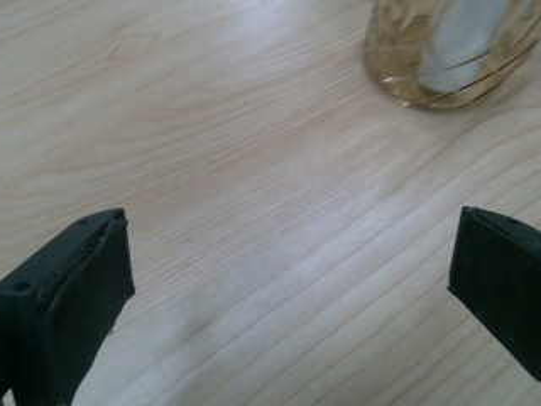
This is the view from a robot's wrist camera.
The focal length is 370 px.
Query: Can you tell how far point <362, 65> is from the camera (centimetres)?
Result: 20.0
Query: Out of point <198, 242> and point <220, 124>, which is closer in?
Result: point <198, 242>
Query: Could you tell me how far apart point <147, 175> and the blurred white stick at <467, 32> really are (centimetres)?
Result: 14.8
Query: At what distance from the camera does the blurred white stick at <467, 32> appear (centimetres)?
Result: 15.0
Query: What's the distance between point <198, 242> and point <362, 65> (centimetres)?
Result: 12.9
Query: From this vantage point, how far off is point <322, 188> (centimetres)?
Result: 16.8
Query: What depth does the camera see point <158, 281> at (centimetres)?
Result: 14.9
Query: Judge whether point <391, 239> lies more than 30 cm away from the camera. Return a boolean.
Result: False
